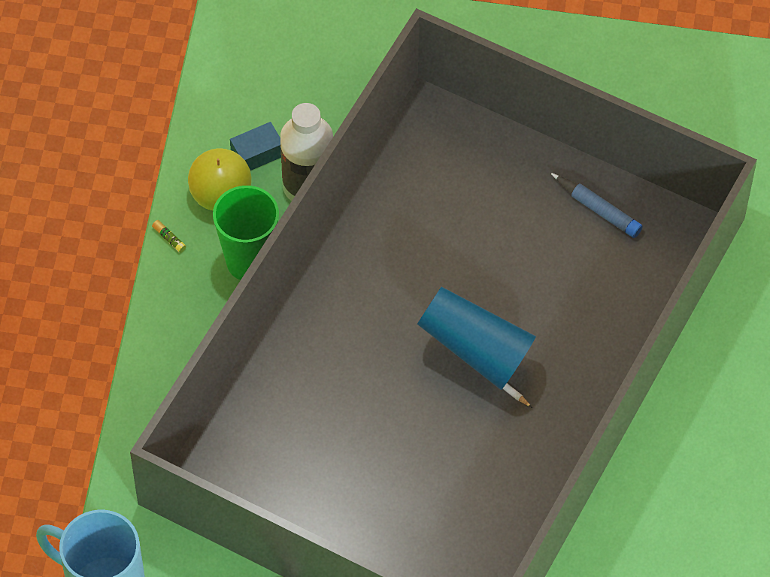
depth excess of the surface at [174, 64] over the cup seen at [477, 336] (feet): 3.9
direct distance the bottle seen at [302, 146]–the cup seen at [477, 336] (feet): 0.9
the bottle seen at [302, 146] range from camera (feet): 10.5
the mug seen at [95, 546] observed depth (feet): 10.0
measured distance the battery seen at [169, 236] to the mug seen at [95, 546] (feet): 1.2
